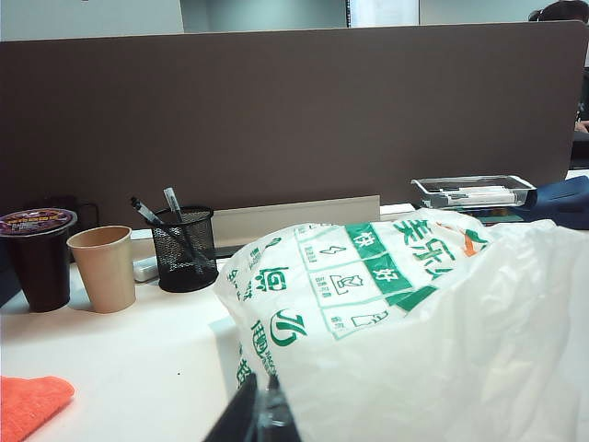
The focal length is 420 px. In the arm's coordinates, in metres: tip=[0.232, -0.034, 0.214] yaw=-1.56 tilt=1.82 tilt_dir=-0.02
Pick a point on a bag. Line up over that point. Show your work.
Bag: pixel (418, 327)
Where the gripper would land: below the image
Offset right in the image ≈ 0.064 m
Offset up in the image ≈ 0.112 m
Image right, in the arm's axes = (cos(yaw), sin(yaw)) = (cos(-1.56), sin(-1.56)) = (0.011, -1.000)
Image up, in the arm's axes = (-sin(yaw), cos(yaw)) = (1.000, 0.011)
Move = offset right * image right + offset up * image up = 0.064 * (0.011, -1.000) + 0.112 * (1.000, 0.011) = (0.113, -0.063) m
Target = tip + move = (0.232, -0.034) + (0.113, -0.063) = (0.345, -0.097) m
Length of the move = sqrt(0.113^2 + (-0.063)^2) = 0.129 m
Already lined up (within 0.02 m)? 0.129 >= 0.02, so no
